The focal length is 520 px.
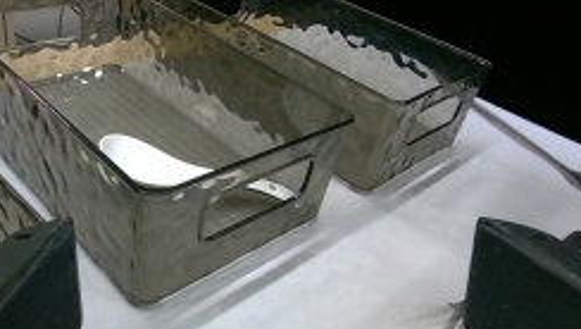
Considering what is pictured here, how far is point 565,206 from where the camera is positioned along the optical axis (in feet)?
1.460

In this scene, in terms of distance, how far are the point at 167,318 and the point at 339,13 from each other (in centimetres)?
38.2

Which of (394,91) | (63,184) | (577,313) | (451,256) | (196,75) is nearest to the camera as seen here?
(577,313)

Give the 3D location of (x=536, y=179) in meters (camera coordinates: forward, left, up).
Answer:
(0.470, -0.211, -0.015)

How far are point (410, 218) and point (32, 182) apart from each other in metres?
0.257

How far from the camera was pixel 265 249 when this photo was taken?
31.6cm

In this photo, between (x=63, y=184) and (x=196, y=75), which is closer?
(x=63, y=184)

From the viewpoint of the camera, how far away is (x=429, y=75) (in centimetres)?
49.3

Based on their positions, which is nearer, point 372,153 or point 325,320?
point 325,320

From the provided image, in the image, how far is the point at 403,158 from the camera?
0.408 metres

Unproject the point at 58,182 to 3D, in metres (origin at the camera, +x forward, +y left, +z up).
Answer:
(0.273, 0.128, -0.010)

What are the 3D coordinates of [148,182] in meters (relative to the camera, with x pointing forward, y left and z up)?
(0.317, 0.089, -0.011)

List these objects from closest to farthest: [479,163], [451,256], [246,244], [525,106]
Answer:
[246,244]
[451,256]
[479,163]
[525,106]

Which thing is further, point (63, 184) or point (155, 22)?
point (155, 22)

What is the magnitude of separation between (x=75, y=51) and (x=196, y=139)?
14.3 cm

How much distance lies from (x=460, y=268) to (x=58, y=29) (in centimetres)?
36.2

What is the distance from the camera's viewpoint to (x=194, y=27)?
15.54 inches

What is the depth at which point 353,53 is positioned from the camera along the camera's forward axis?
0.538m

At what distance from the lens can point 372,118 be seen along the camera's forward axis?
14.39 inches

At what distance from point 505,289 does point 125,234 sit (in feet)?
0.614

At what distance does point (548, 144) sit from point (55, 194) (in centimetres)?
46.2

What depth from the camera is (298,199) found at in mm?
315

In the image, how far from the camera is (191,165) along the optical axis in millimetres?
348
